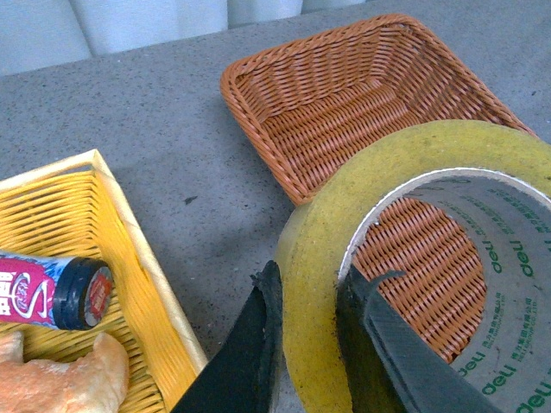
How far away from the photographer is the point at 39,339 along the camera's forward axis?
0.788 ft

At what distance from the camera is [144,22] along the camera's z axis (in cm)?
38.4

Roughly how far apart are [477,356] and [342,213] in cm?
8.7

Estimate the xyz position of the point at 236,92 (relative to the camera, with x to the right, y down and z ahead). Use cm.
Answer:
(-3.4, -9.8, 29.7)

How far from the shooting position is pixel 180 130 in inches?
13.98

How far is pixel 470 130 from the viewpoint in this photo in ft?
0.333

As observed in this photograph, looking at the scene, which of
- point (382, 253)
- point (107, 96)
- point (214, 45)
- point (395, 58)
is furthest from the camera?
point (214, 45)

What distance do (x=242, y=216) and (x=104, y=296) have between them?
0.131 metres

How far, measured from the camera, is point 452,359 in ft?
0.466

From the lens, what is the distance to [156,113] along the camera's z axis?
36.1 cm

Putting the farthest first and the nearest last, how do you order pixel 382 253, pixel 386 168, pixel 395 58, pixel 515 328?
pixel 395 58 > pixel 382 253 > pixel 515 328 > pixel 386 168

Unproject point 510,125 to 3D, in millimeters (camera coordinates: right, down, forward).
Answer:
(228, -78, 332)

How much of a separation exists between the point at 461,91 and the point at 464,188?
29.2 cm

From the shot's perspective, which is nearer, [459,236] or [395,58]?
[459,236]

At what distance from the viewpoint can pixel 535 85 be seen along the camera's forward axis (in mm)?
465

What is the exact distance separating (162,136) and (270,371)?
0.323 m

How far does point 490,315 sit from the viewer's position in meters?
0.134

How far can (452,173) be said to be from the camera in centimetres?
10.0

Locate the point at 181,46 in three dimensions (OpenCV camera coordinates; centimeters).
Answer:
(-11.3, -19.3, 41.7)

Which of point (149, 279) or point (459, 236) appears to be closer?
point (149, 279)

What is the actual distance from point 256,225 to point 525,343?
0.734ft

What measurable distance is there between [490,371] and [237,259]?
207 mm

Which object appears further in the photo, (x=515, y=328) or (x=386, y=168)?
(x=515, y=328)
